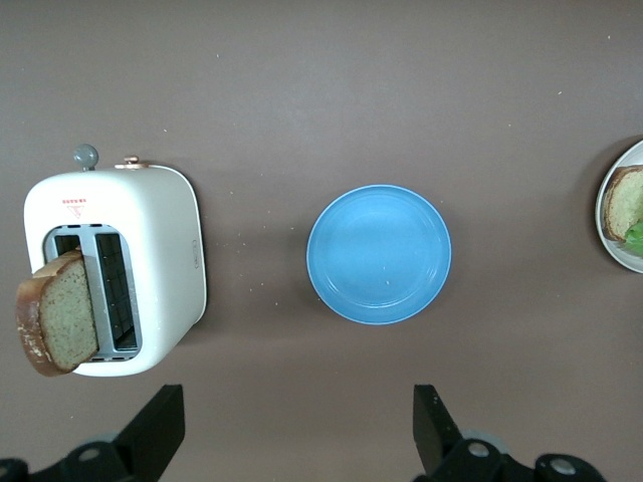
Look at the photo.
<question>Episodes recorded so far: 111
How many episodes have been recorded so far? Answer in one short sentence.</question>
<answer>So far, 111 episodes have been recorded.</answer>
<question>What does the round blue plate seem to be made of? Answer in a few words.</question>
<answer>Probably plastic</answer>
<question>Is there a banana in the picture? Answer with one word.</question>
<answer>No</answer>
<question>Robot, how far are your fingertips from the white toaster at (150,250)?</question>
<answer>29.6cm</answer>
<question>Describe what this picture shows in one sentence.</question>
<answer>A white toaster with a slice of bread sticking out sits on a gray-brown surface beside an empty blue plate, with part of another plate holding bread and something green at the right edge and two black gripper fingers at the bottom.</answer>
